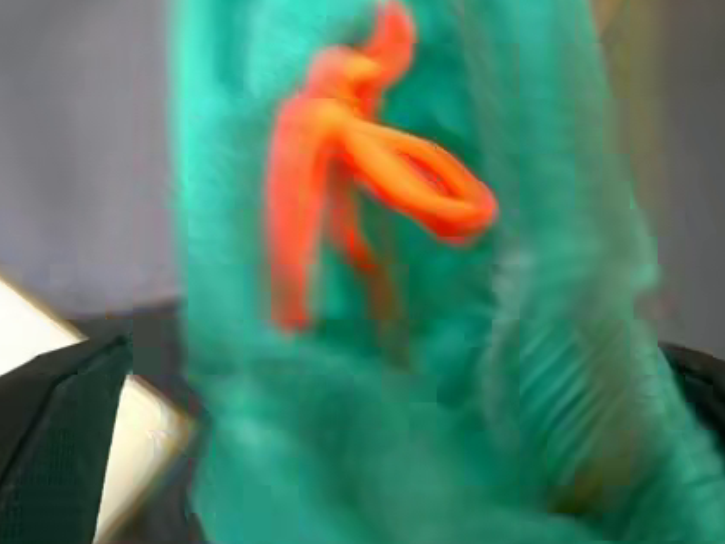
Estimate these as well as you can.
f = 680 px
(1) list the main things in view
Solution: green fabric, orange cord, dark gripper fingers, pale straight-edged object
(2) Are the camera and pixel (529, 463) less than 0.1m apart? Answer yes or no.
Solution: yes
(3) Give me the direct distance from pixel (278, 318) to the orange drawstring at (353, 171). In m, please.
Solution: about 0.025m
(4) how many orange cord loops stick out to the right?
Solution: One
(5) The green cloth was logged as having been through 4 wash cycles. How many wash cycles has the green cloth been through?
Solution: The green cloth has been through 4 wash cycles.
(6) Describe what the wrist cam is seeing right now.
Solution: A crumpled piece of green fabric fills the middle of the frame, with a bright orange cord looped on it. Dark gripper parts show at the left and right edges, and there's a pale, straight-edged object at lower left against a grey and dark background. The image is quite blurry.
(7) Which is at less depth: the orange drawstring at (353, 171) or pixel (56, 444)?
Solution: pixel (56, 444)
